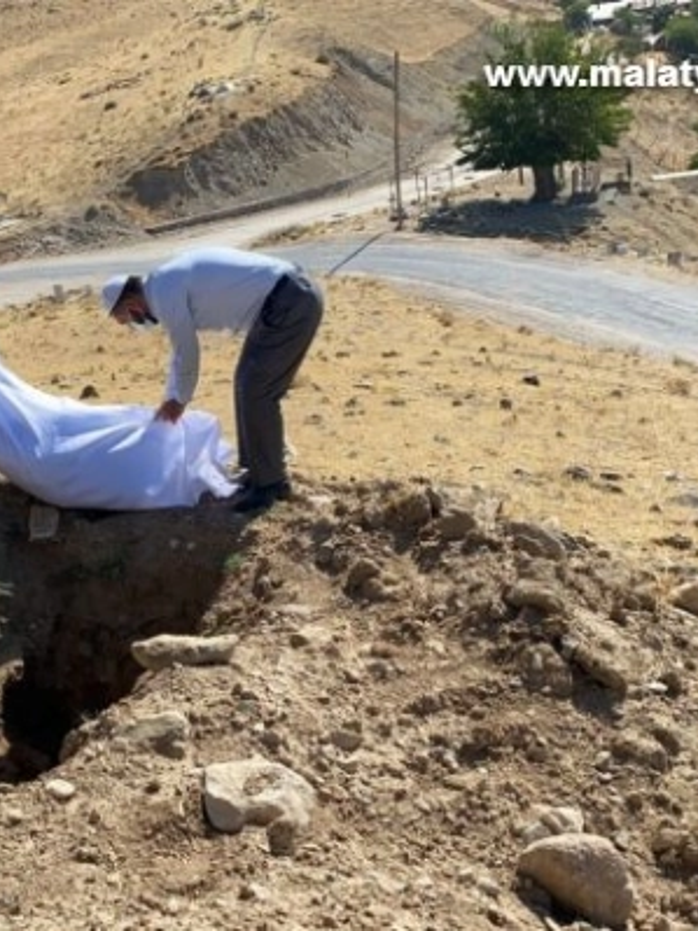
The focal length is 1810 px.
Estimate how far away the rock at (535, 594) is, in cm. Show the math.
Opposite edges: (504, 590), (566, 604)
Physical size ≈ 20.9 cm
Size in the image = √((566 - 504)² + (604 - 590)²) = 64 px
Depth = focal length · physical size / size in the image = 1810 · 20.9 / 64 = 591.1 cm
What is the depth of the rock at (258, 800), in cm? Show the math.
Opposite edges: (200, 801), (316, 801)
Physical size ≈ 30.8 cm
Size in the image = 316 - 200 = 116 px
Depth = focal length · physical size / size in the image = 1810 · 30.8 / 116 = 480.6 cm
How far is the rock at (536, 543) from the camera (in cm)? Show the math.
Opposite edges: (507, 523), (564, 558)
Physical size ≈ 23.7 cm
Size in the image = √((564 - 507)² + (558 - 523)²) = 67 px
Depth = focal length · physical size / size in the image = 1810 · 23.7 / 67 = 640.3 cm
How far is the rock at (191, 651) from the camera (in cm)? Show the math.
Opposite edges: (130, 653), (236, 648)
Physical size ≈ 34.2 cm
Size in the image = √((236 - 130)² + (653 - 648)²) = 106 px
Depth = focal length · physical size / size in the image = 1810 · 34.2 / 106 = 584.0 cm
